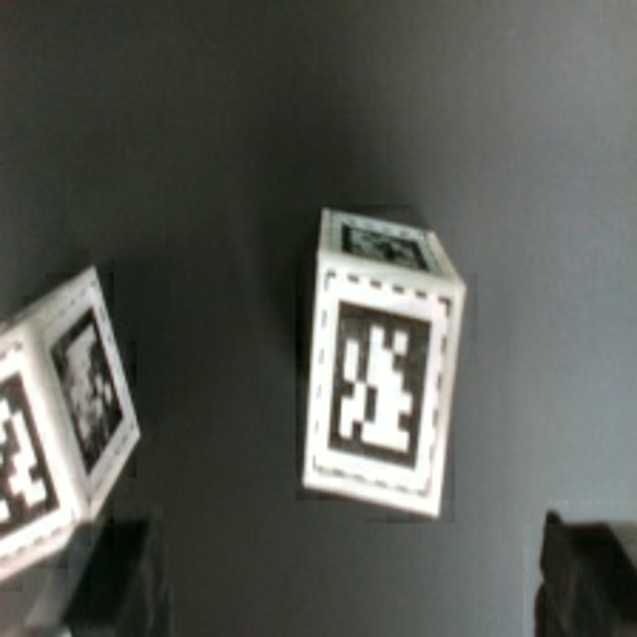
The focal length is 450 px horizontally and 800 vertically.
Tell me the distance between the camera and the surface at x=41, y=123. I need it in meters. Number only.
0.121
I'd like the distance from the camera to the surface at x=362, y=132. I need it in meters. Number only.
0.118
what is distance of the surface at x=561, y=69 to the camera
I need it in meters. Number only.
0.115
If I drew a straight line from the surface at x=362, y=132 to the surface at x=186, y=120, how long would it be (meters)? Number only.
0.047
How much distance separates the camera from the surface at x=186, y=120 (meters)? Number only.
0.119
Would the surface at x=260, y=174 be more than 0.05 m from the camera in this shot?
Yes.
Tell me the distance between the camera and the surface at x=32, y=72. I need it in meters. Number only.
0.119
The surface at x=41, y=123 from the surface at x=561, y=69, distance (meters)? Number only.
0.136
